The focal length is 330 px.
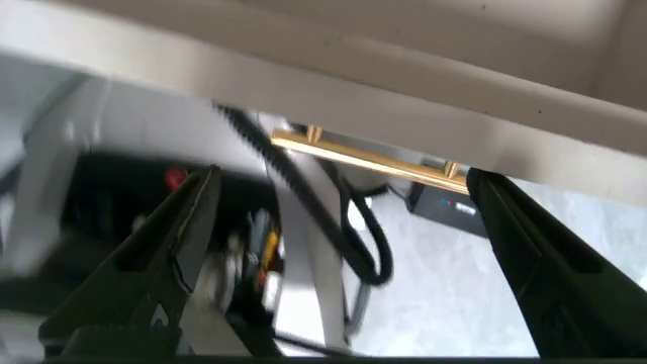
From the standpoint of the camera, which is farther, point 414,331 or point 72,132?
point 414,331

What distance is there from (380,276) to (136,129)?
1.309ft

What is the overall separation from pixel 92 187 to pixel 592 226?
3.052ft

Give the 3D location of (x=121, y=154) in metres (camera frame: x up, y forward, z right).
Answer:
(0.038, 0.445, -0.272)

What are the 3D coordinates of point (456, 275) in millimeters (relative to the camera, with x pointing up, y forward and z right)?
(-216, 764, 310)

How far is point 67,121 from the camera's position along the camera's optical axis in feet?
1.393

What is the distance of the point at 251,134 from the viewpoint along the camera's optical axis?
401mm

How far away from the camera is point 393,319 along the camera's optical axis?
0.832 m

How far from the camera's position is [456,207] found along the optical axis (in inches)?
26.35

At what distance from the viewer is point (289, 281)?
1.487 ft

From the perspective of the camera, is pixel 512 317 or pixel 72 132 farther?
pixel 512 317

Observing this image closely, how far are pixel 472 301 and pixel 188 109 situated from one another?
0.748 m

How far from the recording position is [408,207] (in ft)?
2.287

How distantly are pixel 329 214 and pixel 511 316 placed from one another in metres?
0.629

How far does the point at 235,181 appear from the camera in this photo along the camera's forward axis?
1.495 feet

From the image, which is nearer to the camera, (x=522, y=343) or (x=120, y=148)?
(x=120, y=148)

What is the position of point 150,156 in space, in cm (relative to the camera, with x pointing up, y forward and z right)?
(3.5, 44.4, -23.3)

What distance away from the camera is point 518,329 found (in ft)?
2.656

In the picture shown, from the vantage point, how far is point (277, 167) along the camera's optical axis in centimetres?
42.6

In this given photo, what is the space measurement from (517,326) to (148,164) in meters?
0.885

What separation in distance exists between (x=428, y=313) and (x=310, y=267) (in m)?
0.500
